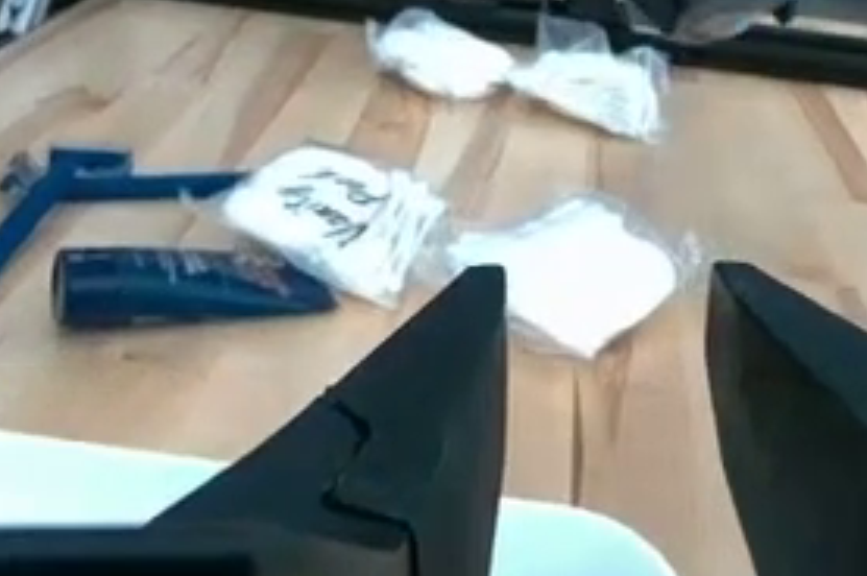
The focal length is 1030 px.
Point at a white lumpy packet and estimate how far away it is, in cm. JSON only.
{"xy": [342, 214], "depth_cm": 43.4}
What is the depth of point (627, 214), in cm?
46.4
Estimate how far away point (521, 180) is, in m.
0.544
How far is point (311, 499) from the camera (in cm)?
6.1
